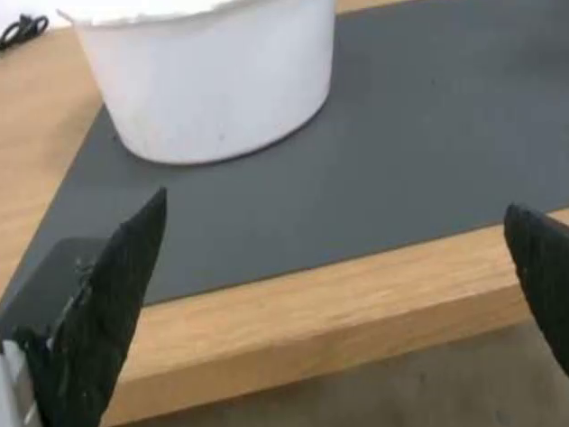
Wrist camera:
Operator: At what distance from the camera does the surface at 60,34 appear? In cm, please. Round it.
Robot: 71 centimeters
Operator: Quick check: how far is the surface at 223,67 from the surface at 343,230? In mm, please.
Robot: 112 millimeters
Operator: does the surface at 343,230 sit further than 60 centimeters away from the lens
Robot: Nope
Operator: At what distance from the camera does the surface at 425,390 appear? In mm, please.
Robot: 1125 millimeters
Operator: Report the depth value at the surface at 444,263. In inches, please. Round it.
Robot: 9 inches
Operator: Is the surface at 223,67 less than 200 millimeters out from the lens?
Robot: Nope
